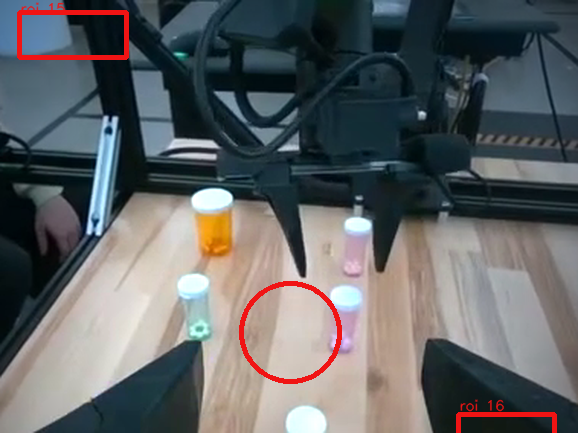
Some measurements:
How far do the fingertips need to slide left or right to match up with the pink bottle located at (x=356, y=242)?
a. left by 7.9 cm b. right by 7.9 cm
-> b
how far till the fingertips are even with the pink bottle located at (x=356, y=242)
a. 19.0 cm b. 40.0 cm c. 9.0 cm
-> b
